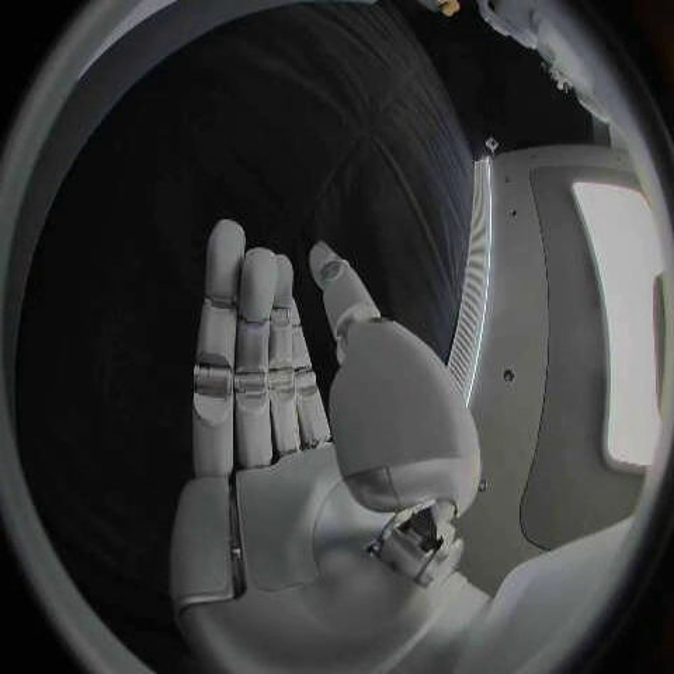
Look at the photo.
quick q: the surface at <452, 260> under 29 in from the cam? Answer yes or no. No
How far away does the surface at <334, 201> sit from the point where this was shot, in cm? Approximately 63.4 cm.
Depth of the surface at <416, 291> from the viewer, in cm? That's 101.9 cm.
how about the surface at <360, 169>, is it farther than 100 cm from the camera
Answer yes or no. No
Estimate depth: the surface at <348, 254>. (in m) About 0.700 m from the camera.
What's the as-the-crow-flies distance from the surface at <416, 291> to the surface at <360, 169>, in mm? ~616 mm
